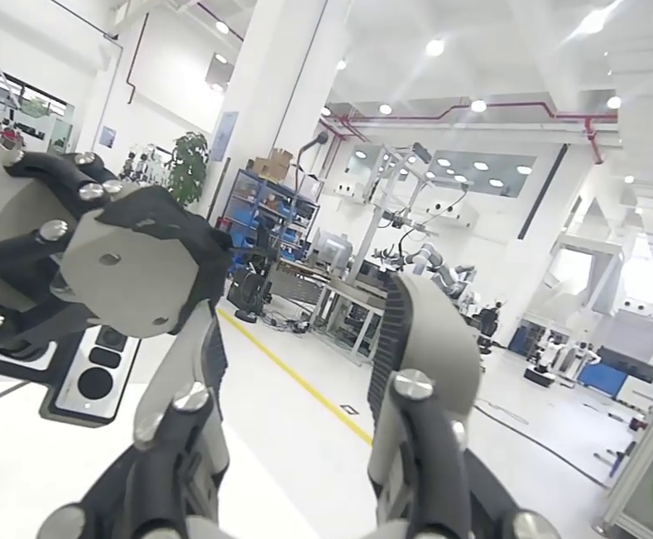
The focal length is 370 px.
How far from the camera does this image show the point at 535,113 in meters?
6.565

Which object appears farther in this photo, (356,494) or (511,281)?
(511,281)

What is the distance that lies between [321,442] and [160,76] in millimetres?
7080

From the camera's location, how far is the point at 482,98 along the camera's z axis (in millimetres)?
6572

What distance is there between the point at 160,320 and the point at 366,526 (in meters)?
1.831

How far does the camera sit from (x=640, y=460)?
2.346m

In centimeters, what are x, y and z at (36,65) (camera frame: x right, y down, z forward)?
(-482.9, -332.3, 605.3)

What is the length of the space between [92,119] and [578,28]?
23.732ft

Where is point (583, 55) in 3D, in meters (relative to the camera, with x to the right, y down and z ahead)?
(3.144, -2.590, 5.085)

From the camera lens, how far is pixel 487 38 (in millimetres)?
5649

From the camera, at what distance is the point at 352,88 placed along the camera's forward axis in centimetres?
694.8

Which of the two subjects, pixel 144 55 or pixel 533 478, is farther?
pixel 144 55

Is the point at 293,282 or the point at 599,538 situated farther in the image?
the point at 293,282

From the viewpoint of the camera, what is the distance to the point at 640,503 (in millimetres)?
2294

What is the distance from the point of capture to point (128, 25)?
6.628 metres

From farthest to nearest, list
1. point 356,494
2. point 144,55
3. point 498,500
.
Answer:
point 144,55
point 356,494
point 498,500

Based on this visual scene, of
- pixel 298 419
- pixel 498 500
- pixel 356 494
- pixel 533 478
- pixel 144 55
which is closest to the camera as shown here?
pixel 498 500

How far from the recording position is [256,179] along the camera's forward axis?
5.061 m

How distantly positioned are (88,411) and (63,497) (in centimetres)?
28.5

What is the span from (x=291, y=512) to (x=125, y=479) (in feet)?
1.745

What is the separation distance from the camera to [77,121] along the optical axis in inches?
250.26

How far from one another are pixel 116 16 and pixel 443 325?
8.889 metres

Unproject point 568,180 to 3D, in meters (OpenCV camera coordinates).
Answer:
(4.166, -1.494, 6.930)
